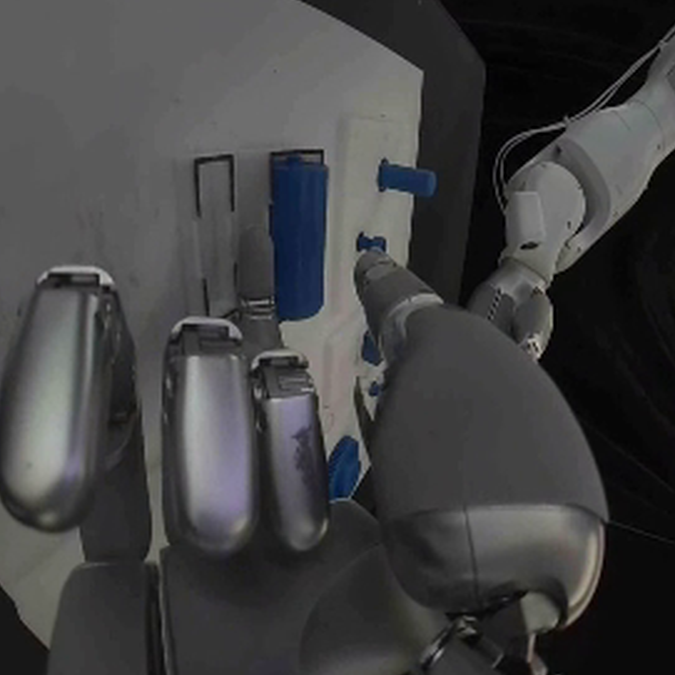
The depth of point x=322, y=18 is 16 centimetres.
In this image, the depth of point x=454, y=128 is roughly 44 centimetres.
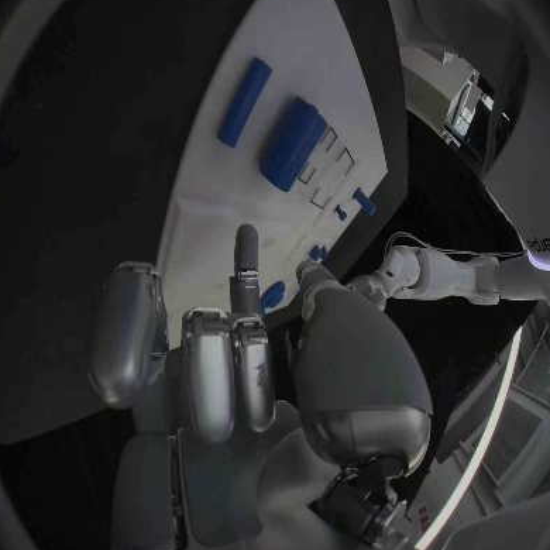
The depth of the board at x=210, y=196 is 16 centimetres.
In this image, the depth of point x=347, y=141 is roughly 21 centimetres.
